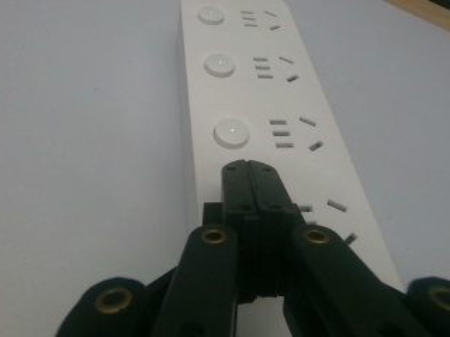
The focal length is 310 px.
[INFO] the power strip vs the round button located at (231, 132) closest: the round button
